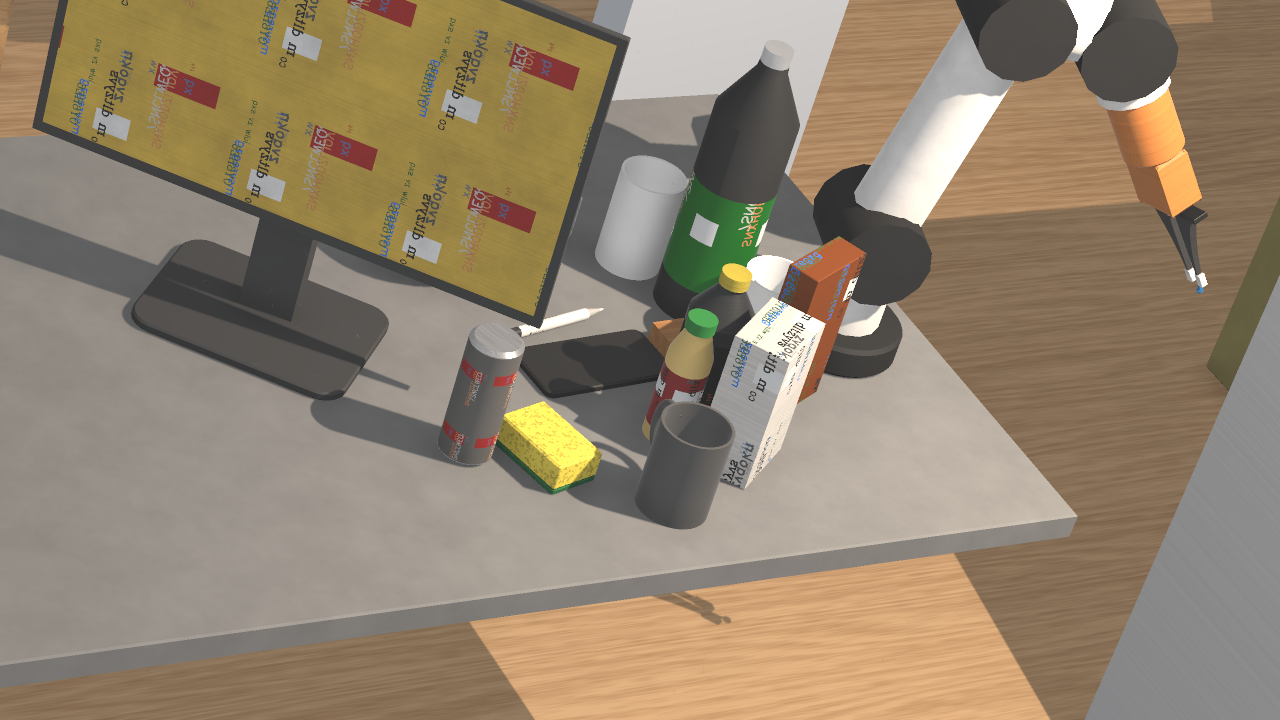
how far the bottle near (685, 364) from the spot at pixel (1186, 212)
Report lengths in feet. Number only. 1.9
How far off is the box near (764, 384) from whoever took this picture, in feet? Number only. 11.9
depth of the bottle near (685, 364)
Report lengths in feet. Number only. 12.0
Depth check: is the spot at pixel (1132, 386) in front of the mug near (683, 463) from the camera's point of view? No.
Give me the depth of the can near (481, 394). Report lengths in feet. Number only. 11.7
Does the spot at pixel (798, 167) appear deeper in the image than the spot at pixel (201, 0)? Yes.
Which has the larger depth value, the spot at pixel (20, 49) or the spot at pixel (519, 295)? spot at pixel (20, 49)
